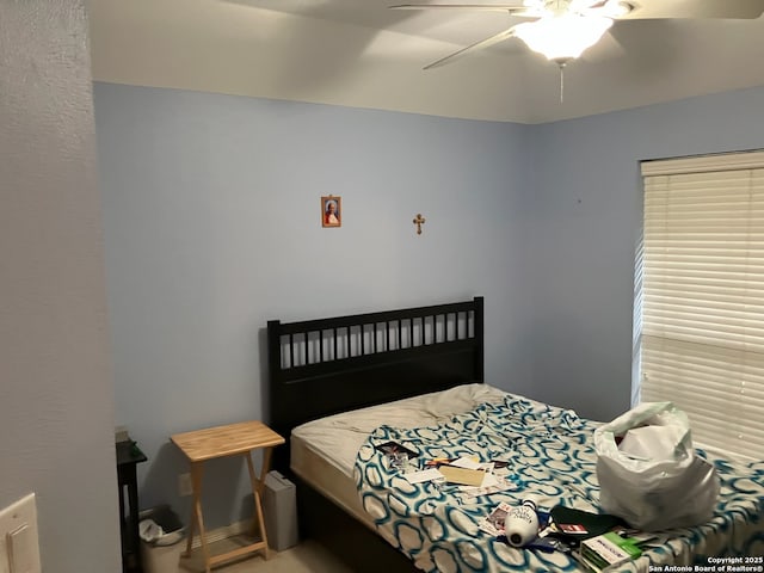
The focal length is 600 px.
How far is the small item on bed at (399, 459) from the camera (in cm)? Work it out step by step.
Edge pixels: (376, 445), (414, 459)
Physical size: about 20.1 cm
Apparent size = sqrt((414 - 376)^2 + (459 - 445)^2) = 40 px
Distance = focal length * physical size / apparent size = 600 * 20.1 / 40 = 301.5 cm
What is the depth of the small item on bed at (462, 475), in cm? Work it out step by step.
Edge pixels: (438, 470), (485, 477)
Physical size: about 21.5 cm
Apparent size = sqrt((485 - 438)^2 + (477 - 470)^2) = 48 px
Distance = focal length * physical size / apparent size = 600 * 21.5 / 48 = 268.8 cm
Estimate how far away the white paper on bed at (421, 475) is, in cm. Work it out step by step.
Edge pixels: (405, 479), (440, 472)
Physical size: about 16.5 cm
Apparent size = sqrt((440 - 405)^2 + (479 - 472)^2) = 36 px
Distance = focal length * physical size / apparent size = 600 * 16.5 / 36 = 275.0 cm
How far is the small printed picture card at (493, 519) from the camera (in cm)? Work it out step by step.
Edge pixels: (502, 501), (491, 536)
Physical size: about 13.9 cm
Apparent size = sqrt((502 - 491)^2 + (536 - 501)^2) = 37 px
Distance = focal length * physical size / apparent size = 600 * 13.9 / 37 = 225.4 cm
